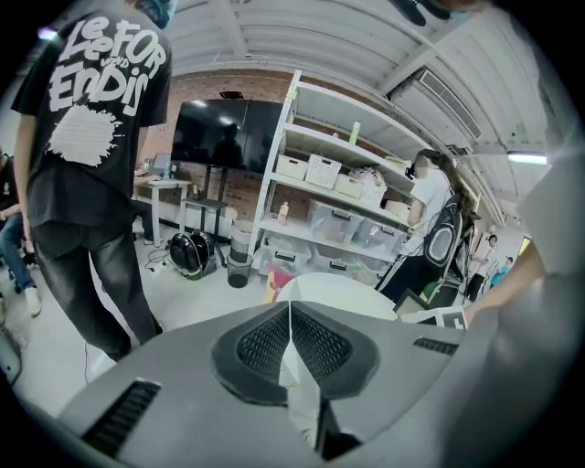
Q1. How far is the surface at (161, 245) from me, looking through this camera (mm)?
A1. Approximately 1340 millimeters.

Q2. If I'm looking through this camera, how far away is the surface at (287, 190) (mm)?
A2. Approximately 1727 millimeters.

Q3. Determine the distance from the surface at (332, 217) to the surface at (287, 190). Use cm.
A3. Approximately 82.7 centimeters.

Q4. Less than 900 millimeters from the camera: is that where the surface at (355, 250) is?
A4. Nope.

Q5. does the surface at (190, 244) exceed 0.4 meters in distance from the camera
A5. Yep.

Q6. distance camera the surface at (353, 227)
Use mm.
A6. Approximately 1157 millimeters.

